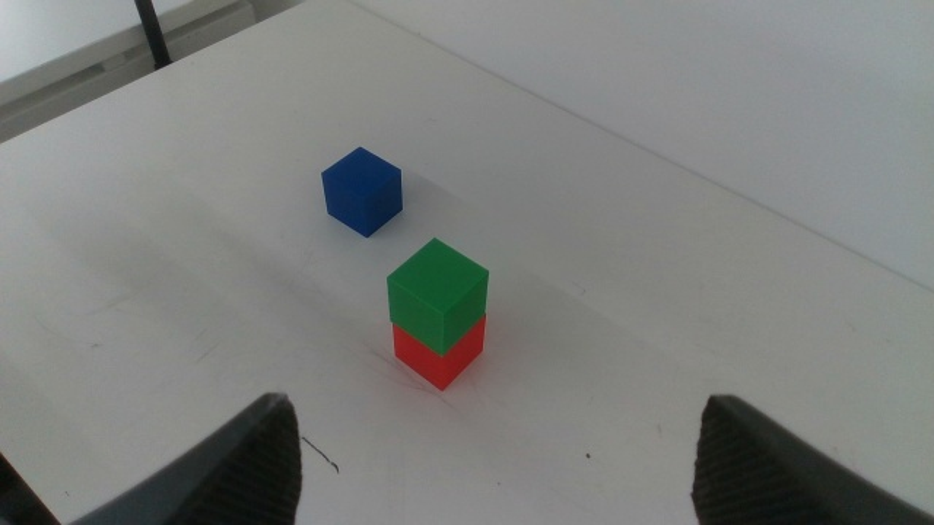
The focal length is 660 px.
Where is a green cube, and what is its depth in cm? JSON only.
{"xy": [440, 282], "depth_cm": 44.8}
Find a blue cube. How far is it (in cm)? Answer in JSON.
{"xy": [361, 180], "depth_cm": 58.0}
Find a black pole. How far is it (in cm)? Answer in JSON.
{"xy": [148, 26], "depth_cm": 78.5}
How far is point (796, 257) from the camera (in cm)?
62.6
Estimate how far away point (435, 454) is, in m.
0.471
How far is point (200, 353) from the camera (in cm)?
51.5
